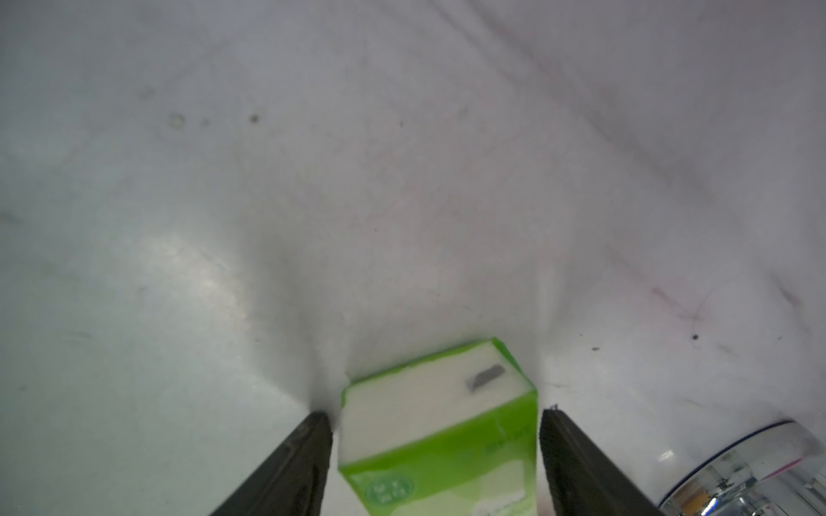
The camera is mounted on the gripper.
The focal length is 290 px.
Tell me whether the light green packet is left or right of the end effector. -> Right
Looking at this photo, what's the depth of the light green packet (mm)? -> 73 mm
